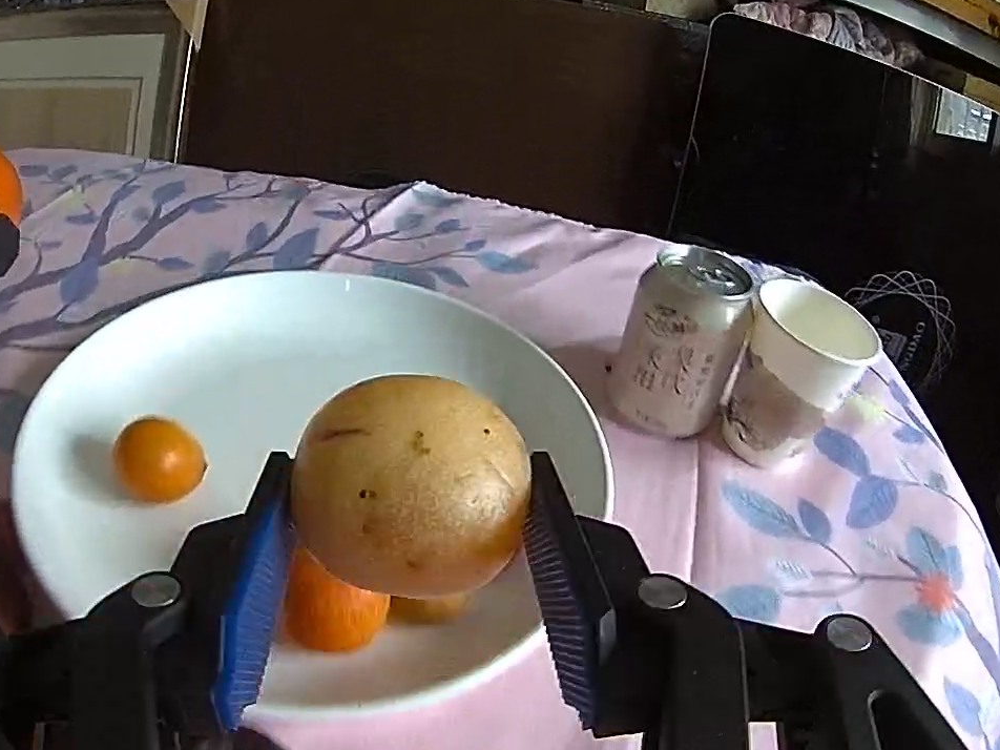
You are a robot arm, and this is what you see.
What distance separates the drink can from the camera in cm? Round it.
29 cm
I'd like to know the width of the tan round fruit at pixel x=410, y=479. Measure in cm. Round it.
4 cm
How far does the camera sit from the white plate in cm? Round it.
34 cm
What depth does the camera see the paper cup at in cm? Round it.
26 cm
